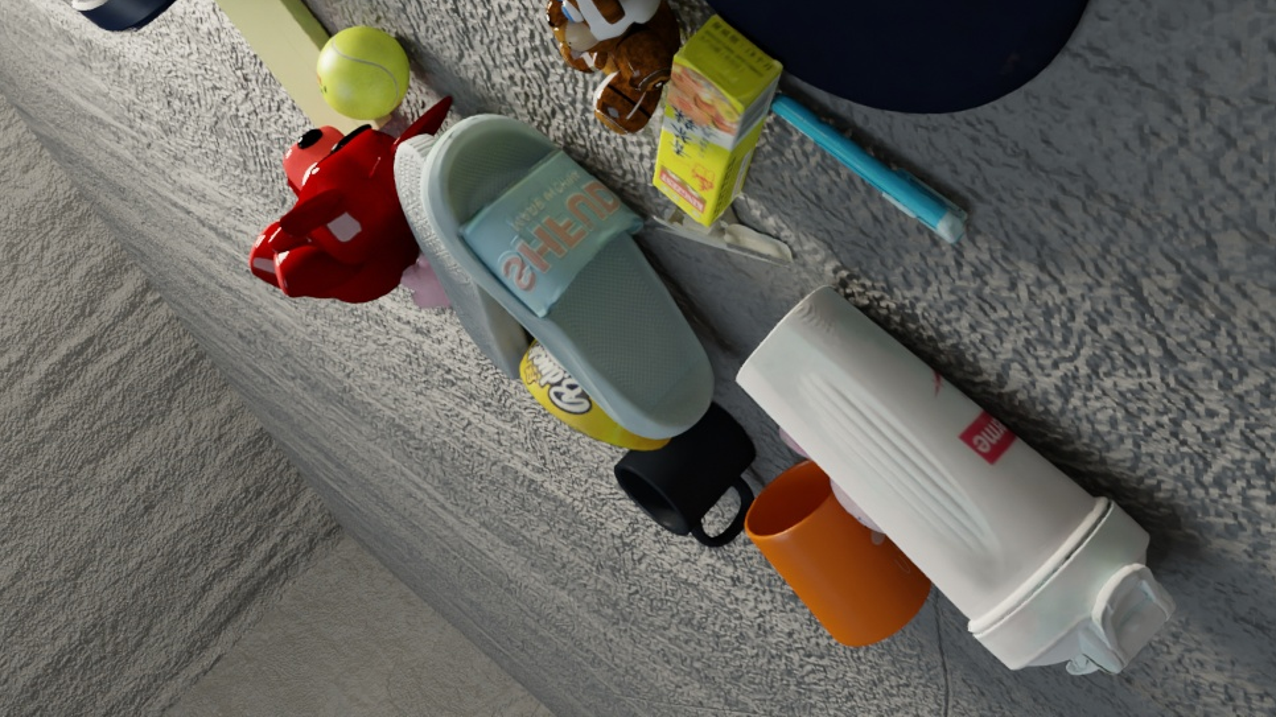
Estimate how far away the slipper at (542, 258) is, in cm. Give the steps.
Opposite edges: (427, 145), (711, 405)
True size across the view ≈ 23.9 cm
Size in pixels = √((711 - 427)² + (405 - 145)²) = 385 px
Focal length ≈ 1210 px
Depth = focal length × true size / size in pixels = 1210 × 23.9 / 385 = 75.1 cm
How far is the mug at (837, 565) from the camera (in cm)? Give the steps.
Opposite edges: (764, 487), (901, 630)
True size across the view ≈ 13.1 cm
Size in pixels = √((901 - 764)² + (630 - 487)²) = 198 px
Depth = focal length × true size / size in pixels = 1210 × 13.1 / 198 = 80.1 cm
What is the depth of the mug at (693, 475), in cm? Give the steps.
Opposite edges: (636, 504), (751, 439)
True size across the view ≈ 9.7 cm
Size in pixels = √((751 - 636)² + (504 - 439)²) = 132 px
Depth = focal length × true size / size in pixels = 1210 × 9.7 / 132 = 88.9 cm
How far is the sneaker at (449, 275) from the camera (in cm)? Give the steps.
Opposite edges: (404, 140), (516, 379)
True size across the view ≈ 18.6 cm
Size in pixels = √((516 - 404)² + (379 - 140)²) = 264 px
Depth = focal length × true size / size in pixels = 1210 × 18.6 / 264 = 85.2 cm
